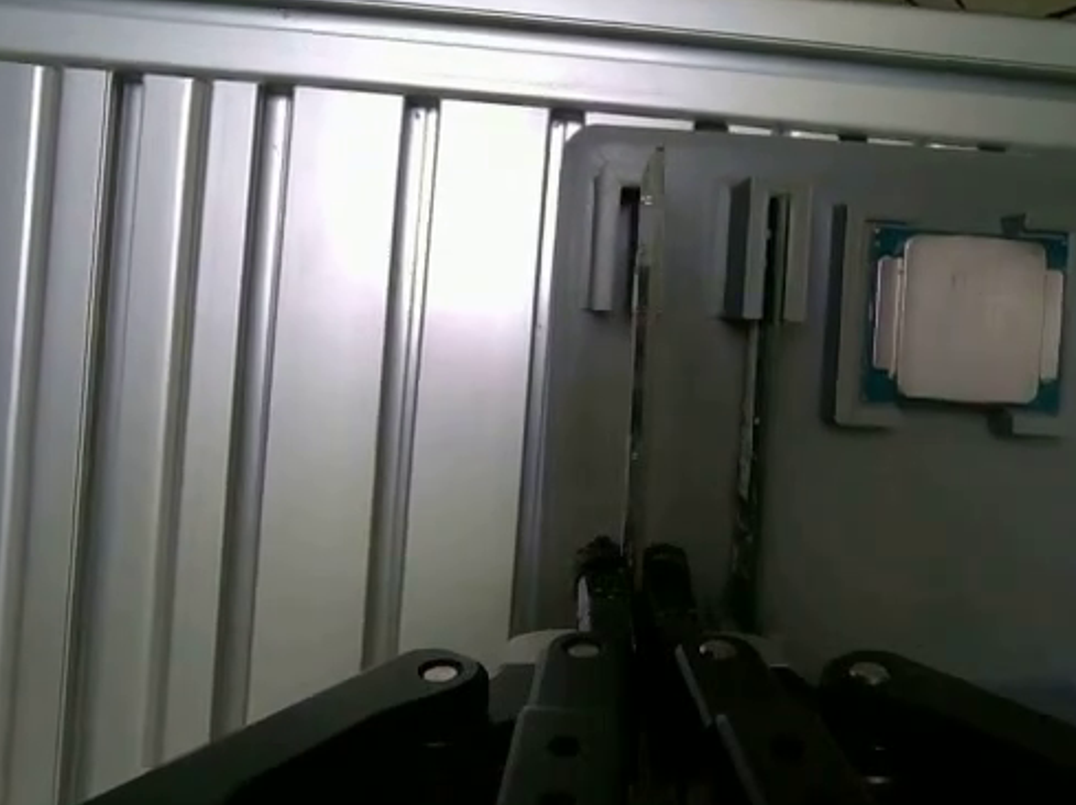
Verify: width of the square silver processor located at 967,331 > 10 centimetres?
no
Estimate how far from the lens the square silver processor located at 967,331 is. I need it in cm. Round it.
22
